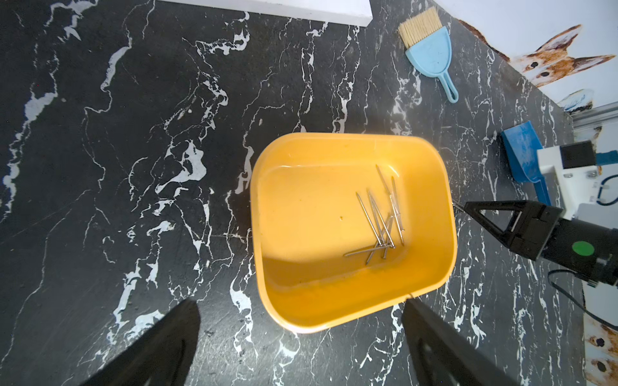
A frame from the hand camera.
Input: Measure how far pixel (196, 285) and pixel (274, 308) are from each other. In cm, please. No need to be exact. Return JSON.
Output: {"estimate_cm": 9}
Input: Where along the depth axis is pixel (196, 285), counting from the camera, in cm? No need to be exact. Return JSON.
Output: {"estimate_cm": 21}
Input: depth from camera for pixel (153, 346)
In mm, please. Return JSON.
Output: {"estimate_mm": 69}
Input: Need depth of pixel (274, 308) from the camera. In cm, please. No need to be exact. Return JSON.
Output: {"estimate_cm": 17}
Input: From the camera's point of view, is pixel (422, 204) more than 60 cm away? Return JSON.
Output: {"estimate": false}
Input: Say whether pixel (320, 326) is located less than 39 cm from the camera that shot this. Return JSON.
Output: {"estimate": true}
